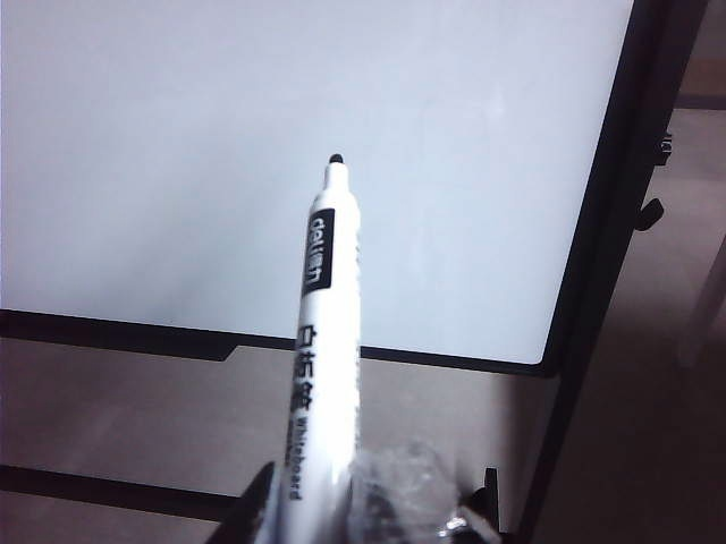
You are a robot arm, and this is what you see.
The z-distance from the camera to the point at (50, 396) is 1495 millimeters.
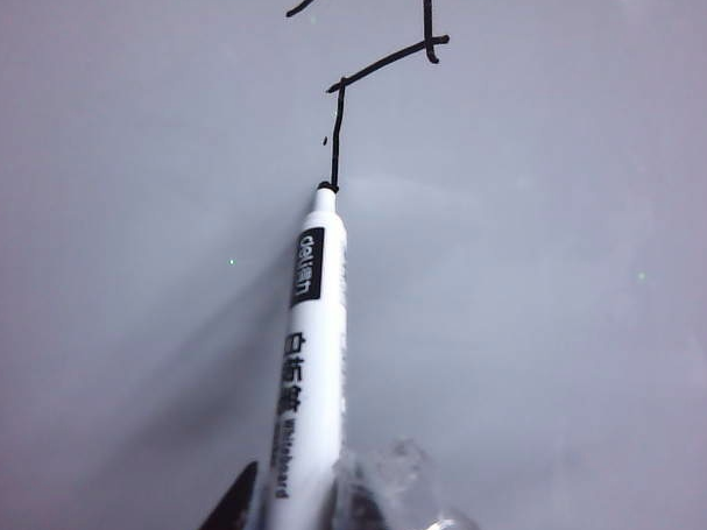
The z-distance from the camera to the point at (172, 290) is 209 millimeters.
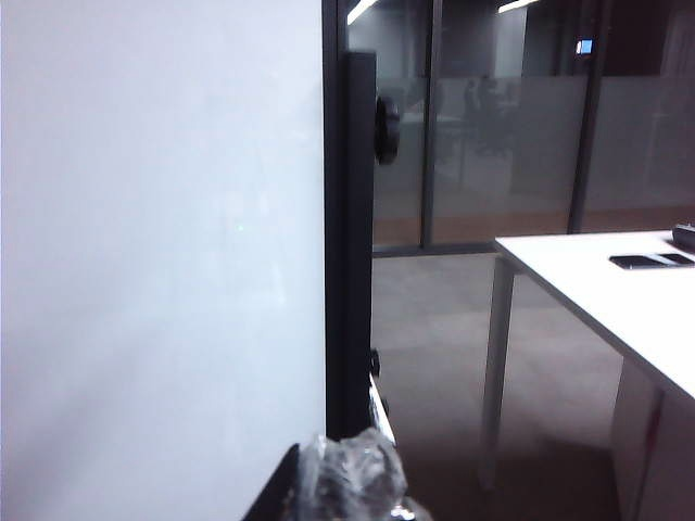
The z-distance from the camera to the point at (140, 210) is 364 millimeters.
